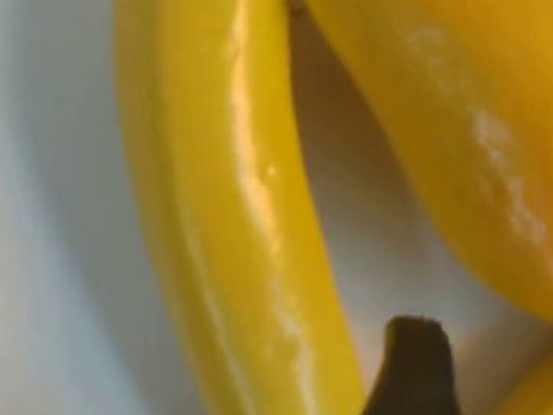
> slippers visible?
no
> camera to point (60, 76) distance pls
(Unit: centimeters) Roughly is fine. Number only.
22
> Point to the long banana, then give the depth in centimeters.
(228, 171), 19 centimeters
